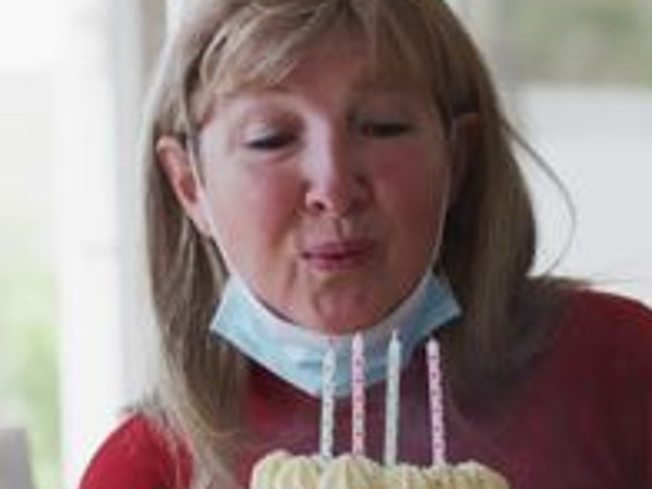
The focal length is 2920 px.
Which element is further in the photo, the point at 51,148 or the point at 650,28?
the point at 51,148

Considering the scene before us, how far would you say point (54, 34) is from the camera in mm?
4974

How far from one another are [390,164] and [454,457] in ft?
0.73

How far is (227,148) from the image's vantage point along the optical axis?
1.71 metres

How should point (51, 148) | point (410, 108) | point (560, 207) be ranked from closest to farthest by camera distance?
point (410, 108) < point (560, 207) < point (51, 148)

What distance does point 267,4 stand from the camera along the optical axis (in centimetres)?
172

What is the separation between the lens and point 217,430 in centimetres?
180

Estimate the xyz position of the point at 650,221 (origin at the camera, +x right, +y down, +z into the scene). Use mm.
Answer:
(372, -27, 3339)

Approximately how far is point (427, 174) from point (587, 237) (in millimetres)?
1596

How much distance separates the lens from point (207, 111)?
1744 millimetres

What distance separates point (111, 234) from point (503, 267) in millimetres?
1681

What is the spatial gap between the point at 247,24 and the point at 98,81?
74.2 inches

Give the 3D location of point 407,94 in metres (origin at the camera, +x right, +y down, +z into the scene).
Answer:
(0.05, -0.09, 1.73)

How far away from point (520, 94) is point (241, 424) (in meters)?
1.53

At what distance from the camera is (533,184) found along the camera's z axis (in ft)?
10.8

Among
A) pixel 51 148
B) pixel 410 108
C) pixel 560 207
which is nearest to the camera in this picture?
pixel 410 108

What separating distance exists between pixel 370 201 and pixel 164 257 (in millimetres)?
196

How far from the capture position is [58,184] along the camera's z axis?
5538 millimetres

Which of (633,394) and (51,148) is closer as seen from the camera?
(633,394)

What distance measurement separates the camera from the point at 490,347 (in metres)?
1.86

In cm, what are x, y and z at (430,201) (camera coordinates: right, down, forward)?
(6, -3, 174)

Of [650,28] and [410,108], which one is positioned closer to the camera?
[410,108]

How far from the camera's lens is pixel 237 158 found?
1695 millimetres
